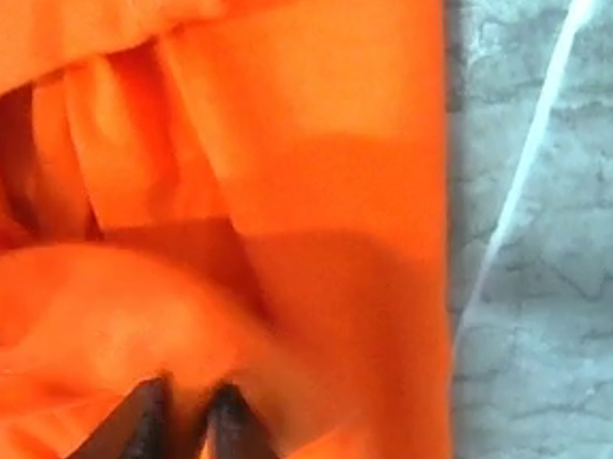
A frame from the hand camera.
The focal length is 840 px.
Can you measure point (336,176) to point (171,291), in cm? No need to be exact. Spell it out.
Four centimetres
How far does the camera sit from point (383,139), in cm? No need to be exact. Spell it out.
Sixteen centimetres
From where this photo was taken, how far away is point (236,124), in cm? No need to be exact. Spell it out.
Sixteen centimetres
From the camera, how far is point (355,214), in cm? No need to be exact. Spell it out.
Sixteen centimetres
Please tell me the depth of point (488,295) as seen from the camera. Use cm. No need to be exact. Spell it out.
Seventeen centimetres
Estimate the distance that separates point (522,415) and point (355,214). Use cm. No need to be exact. Spell it out.
Five centimetres
